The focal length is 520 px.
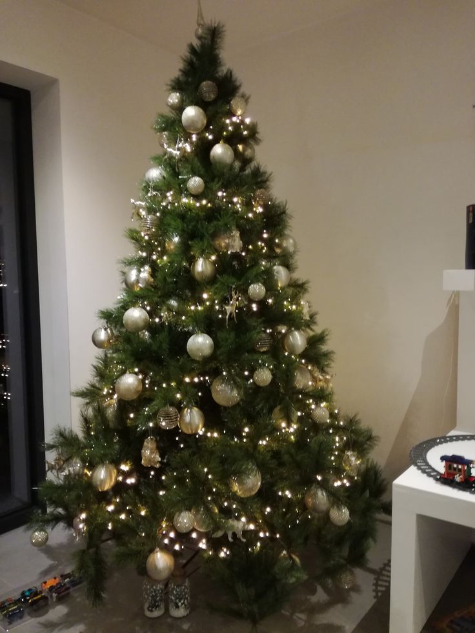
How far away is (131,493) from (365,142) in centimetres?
179

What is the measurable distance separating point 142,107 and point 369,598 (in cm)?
239

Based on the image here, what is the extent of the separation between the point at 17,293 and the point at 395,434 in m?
1.89

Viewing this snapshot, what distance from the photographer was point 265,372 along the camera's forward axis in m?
1.60

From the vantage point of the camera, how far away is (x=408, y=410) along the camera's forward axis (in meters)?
2.33

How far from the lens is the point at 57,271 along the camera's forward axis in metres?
2.38

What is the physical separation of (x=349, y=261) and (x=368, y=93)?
2.48 ft

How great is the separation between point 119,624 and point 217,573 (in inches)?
15.3

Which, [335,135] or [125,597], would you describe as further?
[335,135]

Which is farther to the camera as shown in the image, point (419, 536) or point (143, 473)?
point (143, 473)

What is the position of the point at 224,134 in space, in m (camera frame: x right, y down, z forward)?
(-0.04, -0.63, 1.79)

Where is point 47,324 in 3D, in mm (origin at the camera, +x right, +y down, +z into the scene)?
(-900, 40, 2455)

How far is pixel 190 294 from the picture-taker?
1.68 meters

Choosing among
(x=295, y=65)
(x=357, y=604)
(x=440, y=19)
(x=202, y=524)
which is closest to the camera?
(x=202, y=524)

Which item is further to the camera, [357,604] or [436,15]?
[436,15]

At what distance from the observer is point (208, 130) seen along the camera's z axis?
177 centimetres

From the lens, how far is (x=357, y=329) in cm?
247

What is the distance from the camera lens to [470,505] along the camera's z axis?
4.52ft

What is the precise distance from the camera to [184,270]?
1.67 m

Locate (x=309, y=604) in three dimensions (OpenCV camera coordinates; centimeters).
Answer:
(25, 99, 178)

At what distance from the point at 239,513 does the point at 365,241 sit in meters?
1.38

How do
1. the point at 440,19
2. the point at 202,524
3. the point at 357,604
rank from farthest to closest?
1. the point at 440,19
2. the point at 357,604
3. the point at 202,524

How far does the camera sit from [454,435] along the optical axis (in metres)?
1.90
